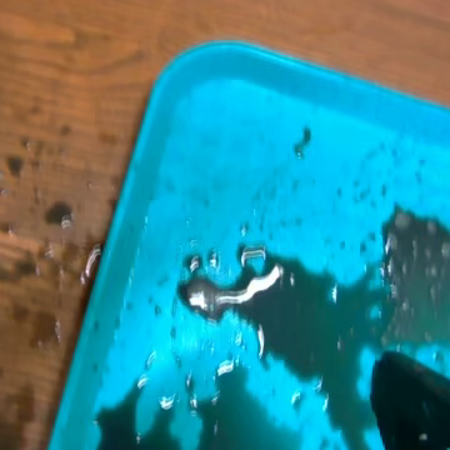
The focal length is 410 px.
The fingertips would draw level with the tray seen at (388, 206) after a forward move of 14 centimeters.
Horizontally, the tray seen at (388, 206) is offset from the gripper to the right.
